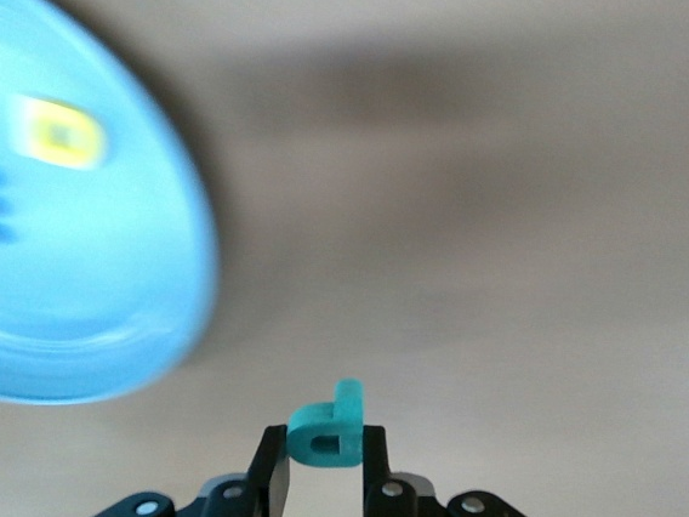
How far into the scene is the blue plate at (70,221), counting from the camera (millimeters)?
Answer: I'd estimate 206 mm.
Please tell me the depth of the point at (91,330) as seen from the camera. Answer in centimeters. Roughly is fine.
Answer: About 23 cm from the camera.
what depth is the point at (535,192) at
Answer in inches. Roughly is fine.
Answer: It's about 8 in away.
